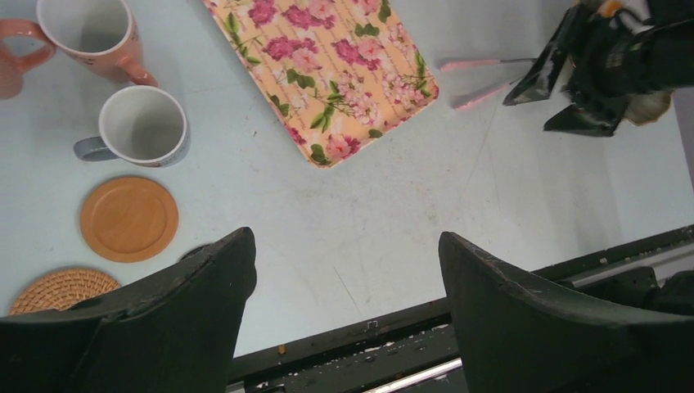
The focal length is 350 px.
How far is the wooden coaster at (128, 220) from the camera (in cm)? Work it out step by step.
True size ≈ 8.8 cm
Edges: (129, 177), (129, 262)
Size in pixels = 262 - 177 = 85 px
Depth = focal length * true size / size in pixels = 350 * 8.8 / 85 = 36.2 cm
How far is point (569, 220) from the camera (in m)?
0.549
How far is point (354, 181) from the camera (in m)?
0.447
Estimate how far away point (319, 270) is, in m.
0.424
